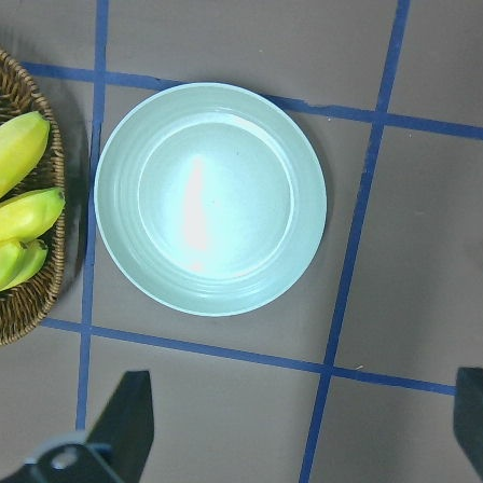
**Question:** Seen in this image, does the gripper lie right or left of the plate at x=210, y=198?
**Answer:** right

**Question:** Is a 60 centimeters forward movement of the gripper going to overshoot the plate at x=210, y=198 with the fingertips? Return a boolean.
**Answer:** True

